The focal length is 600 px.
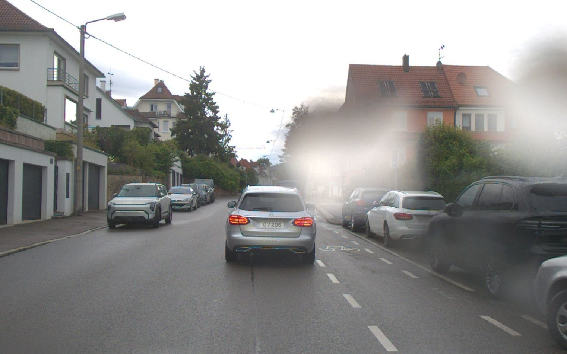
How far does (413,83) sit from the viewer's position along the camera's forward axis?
58.2 meters

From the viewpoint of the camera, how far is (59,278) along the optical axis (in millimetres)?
10027

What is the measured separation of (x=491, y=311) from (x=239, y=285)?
3.55 m

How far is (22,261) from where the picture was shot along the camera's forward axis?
12.2 metres

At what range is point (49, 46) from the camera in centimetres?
4051

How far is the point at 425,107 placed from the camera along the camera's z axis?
181ft

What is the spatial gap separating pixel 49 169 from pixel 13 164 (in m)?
3.23

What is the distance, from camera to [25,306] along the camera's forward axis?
795 centimetres

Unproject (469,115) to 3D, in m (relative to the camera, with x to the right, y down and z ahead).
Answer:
(17.20, -5.37, 55.84)

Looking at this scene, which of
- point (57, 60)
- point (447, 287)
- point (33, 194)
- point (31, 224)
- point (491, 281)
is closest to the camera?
point (491, 281)

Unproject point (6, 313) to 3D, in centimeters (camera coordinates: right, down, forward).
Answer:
(-345, 163, 747)

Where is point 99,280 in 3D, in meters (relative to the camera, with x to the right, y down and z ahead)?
(-2.99, 1.61, 9.74)

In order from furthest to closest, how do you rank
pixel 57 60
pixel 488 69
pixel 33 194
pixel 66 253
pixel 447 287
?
pixel 488 69
pixel 57 60
pixel 33 194
pixel 66 253
pixel 447 287

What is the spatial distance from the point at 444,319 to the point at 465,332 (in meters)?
0.56

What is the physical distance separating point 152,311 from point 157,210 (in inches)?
577

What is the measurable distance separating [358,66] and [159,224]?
137 feet

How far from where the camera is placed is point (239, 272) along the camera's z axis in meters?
10.4

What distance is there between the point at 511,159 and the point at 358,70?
43.5 m

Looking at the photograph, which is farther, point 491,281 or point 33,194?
point 33,194

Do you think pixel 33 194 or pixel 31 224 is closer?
pixel 31 224

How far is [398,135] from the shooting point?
54948 millimetres

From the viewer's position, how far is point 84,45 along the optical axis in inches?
1060
